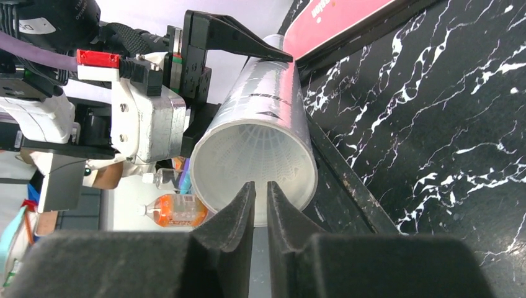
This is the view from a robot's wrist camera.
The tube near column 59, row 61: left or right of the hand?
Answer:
Hmm, left.
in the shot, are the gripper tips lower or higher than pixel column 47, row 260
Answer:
In the shot, the gripper tips appear higher than pixel column 47, row 260.
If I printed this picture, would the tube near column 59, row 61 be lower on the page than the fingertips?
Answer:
No.
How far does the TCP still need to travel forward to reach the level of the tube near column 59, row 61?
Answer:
About 1.5 in, forward only.
